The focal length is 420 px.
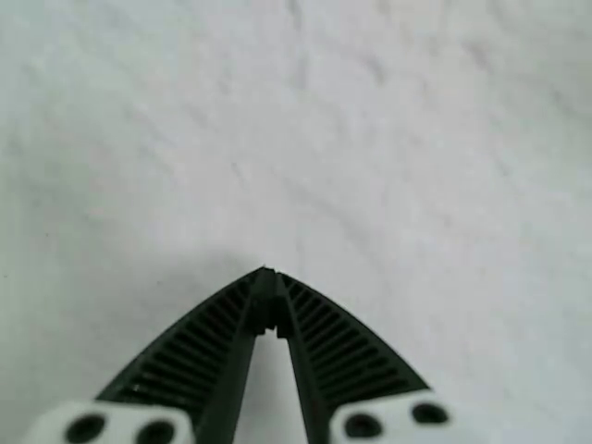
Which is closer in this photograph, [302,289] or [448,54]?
[302,289]

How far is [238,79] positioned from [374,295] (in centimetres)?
8.9

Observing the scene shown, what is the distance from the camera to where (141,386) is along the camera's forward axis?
8.2 cm

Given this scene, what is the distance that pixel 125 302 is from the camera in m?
0.142

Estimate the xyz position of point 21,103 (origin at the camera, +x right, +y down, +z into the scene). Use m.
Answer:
(-0.104, -0.045, 0.159)

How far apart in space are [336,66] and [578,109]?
7.9cm

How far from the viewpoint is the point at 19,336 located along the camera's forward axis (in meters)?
0.145

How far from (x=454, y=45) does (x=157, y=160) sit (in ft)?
0.360

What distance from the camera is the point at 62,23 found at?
162 millimetres

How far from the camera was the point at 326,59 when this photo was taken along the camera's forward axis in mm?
147

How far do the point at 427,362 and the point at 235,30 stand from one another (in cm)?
13.1

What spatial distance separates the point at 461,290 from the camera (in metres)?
0.130

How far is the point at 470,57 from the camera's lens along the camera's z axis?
141mm

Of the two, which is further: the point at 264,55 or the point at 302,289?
the point at 264,55

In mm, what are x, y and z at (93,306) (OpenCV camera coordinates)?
(-69, 29, 143)

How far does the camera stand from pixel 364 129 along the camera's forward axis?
14.1 centimetres

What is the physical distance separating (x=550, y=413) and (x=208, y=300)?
104mm

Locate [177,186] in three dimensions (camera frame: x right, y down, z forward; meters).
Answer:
(-0.041, -0.012, 0.147)

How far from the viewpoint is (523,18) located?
0.140 meters

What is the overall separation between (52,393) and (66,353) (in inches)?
0.54
